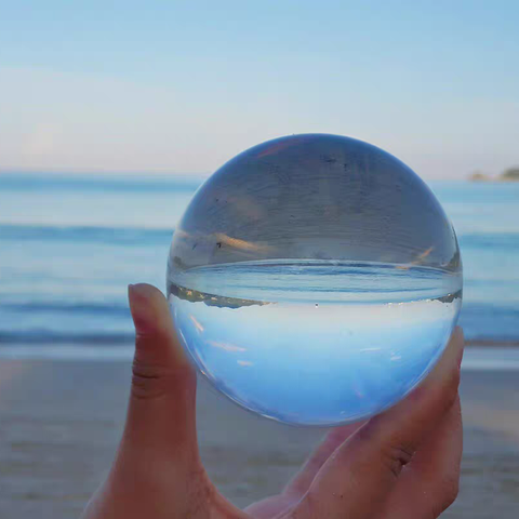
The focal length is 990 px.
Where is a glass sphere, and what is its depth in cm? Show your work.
Position in the image: (315, 279)
Edge pixels: (172, 249), (457, 311)
Size in pixels = √((457 − 172)² + (311 − 249)²) = 292 px
True size ≈ 8.9 cm
Depth = focal length × true size / size in pixels = 990 × 8.9 / 292 = 30.2 cm
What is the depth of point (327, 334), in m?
0.30
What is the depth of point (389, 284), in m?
0.30
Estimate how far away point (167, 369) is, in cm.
31.7
